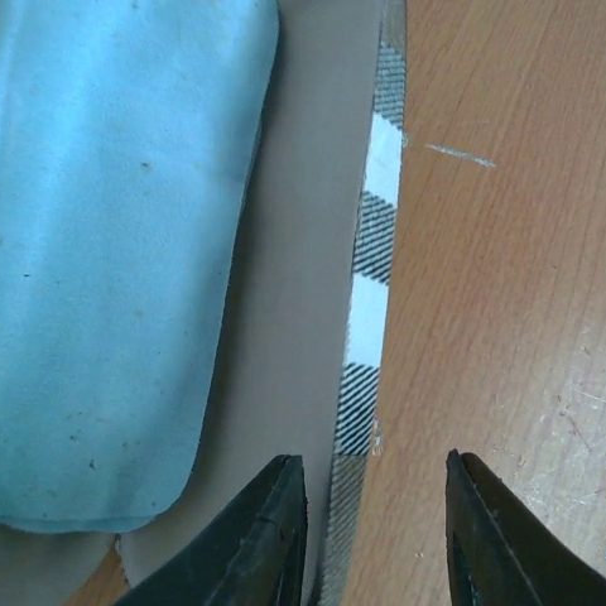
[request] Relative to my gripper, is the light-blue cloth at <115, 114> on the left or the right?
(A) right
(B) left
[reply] (B)
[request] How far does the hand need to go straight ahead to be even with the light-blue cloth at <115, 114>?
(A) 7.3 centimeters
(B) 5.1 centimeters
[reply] (B)
